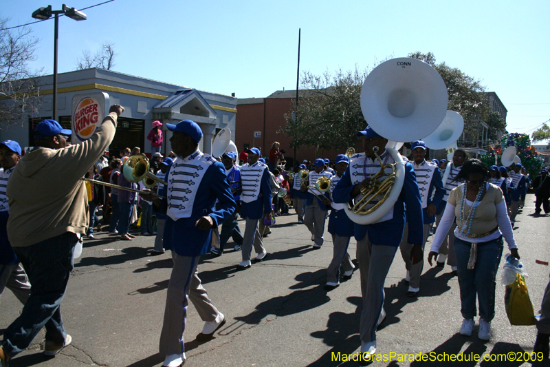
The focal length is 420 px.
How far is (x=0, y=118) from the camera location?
16.1 metres

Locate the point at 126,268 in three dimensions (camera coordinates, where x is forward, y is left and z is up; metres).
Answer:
(6.89, 2.47, -1.40)

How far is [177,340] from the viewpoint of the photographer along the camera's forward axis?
135 inches

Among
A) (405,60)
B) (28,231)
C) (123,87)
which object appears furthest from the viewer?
(123,87)

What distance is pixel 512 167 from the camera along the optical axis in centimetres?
1585

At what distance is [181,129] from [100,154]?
0.70 metres

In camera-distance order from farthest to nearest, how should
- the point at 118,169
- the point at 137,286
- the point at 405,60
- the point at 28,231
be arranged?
the point at 118,169
the point at 137,286
the point at 405,60
the point at 28,231

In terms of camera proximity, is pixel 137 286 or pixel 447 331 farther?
pixel 137 286

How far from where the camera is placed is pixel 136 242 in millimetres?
9109

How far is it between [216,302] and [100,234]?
5992 mm

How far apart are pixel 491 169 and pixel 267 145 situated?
28122 millimetres

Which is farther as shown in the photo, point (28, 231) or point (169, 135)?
point (169, 135)

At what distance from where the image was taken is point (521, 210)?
18828 mm

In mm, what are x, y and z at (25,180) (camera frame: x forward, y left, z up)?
(3164, 1904, 21)

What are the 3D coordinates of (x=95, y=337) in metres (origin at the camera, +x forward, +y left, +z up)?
(4.04, 1.74, -1.49)

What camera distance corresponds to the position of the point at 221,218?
363 centimetres

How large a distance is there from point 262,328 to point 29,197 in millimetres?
2508

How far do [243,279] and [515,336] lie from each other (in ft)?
11.7

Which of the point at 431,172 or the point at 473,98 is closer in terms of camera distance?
the point at 431,172

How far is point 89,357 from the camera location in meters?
3.60

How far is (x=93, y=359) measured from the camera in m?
3.56

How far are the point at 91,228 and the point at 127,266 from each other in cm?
320

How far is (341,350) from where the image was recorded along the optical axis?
3838 millimetres
